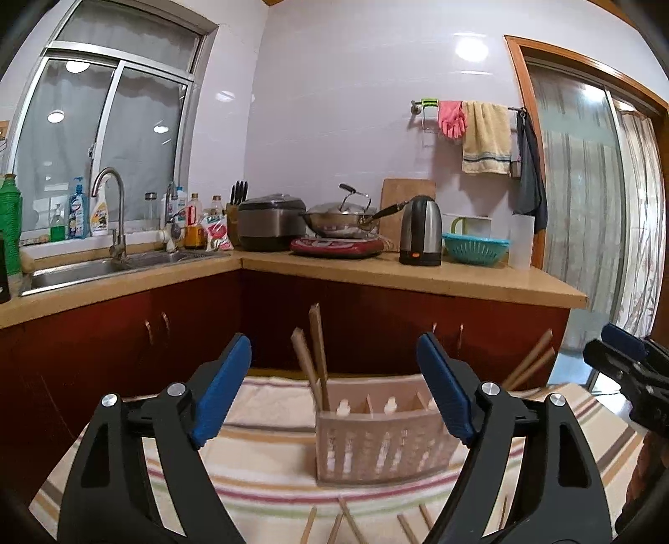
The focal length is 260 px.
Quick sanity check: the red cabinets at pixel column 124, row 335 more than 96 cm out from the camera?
No.
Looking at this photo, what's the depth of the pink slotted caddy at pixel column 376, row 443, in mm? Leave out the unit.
224
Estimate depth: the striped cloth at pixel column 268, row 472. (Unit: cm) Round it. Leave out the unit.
26
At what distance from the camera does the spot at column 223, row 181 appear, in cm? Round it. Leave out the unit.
143
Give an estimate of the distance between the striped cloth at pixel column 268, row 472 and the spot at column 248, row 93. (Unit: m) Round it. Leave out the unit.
2.01
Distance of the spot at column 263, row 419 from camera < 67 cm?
Yes.
